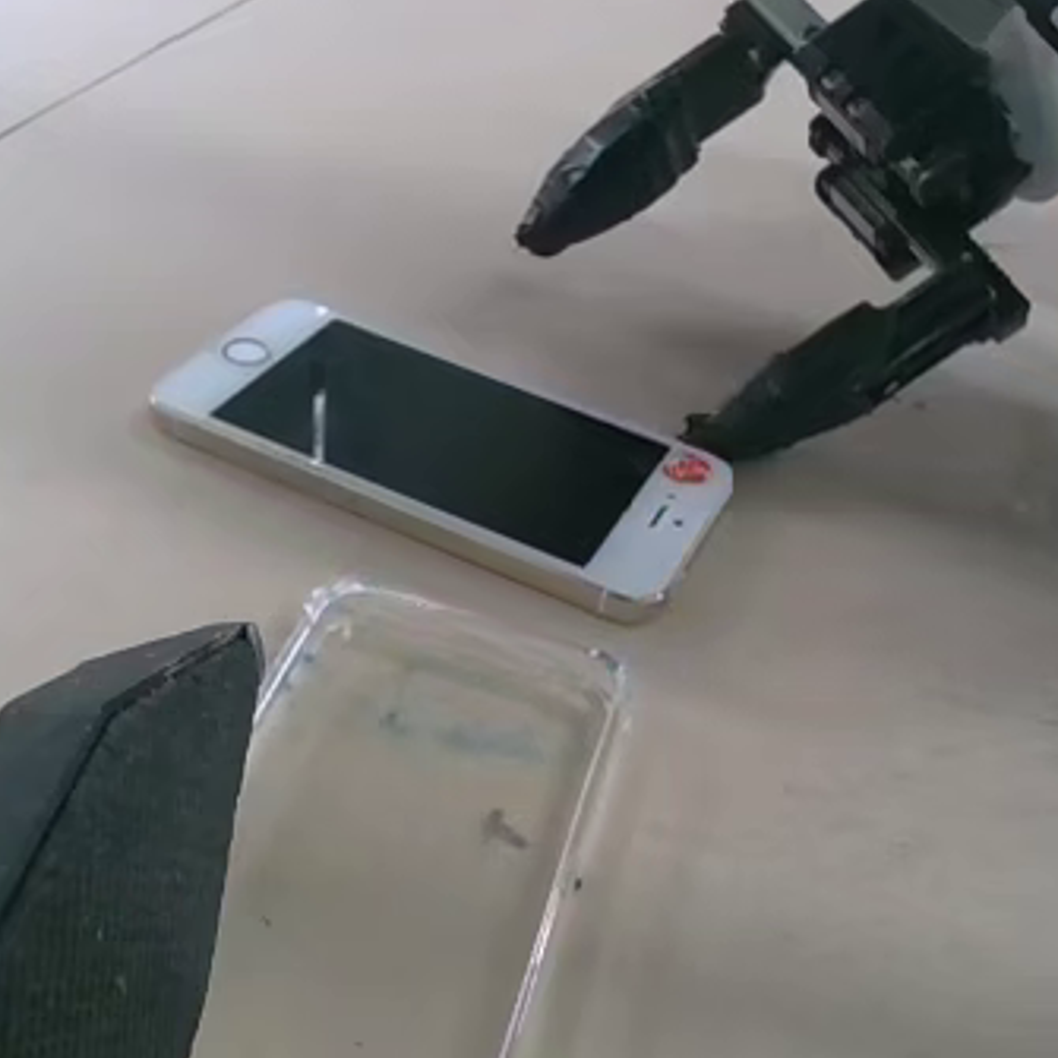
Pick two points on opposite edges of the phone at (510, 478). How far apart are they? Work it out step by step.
Physical size ≈ 11.7 cm
Edge pixels: (191, 357), (696, 549)
Apparent size = √((696 - 191)² + (549 - 357)²) = 540 px
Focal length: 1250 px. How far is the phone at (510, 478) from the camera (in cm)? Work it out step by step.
Depth = focal length · physical size / apparent size = 1250 · 11.7 / 540 = 27.1 cm
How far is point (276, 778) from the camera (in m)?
0.200
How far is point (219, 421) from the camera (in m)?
0.257
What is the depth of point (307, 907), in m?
0.183
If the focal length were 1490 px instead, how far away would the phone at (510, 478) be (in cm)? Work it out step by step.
Depth = focal length · physical size / apparent size = 1490 · 11.7 / 540 = 32.3 cm
